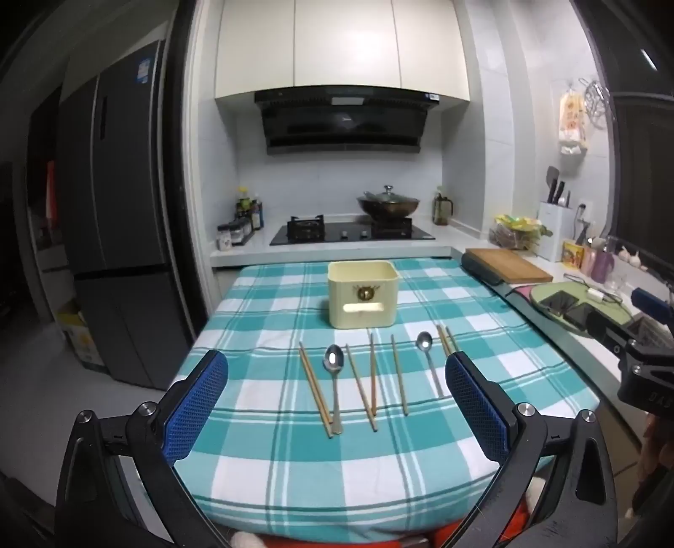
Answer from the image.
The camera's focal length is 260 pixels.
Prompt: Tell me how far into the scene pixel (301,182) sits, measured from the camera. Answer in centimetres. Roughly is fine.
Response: 145 centimetres, roughly.

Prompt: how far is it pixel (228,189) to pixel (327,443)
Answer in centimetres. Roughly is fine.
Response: Roughly 125 centimetres in a straight line.

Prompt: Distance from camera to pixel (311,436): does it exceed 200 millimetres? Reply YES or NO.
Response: YES

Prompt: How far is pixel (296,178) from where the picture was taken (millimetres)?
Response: Close to 1437 millimetres.

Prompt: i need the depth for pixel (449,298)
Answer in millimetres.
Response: It's about 721 millimetres away.

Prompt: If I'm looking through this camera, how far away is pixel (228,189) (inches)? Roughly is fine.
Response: I'd say 48 inches.

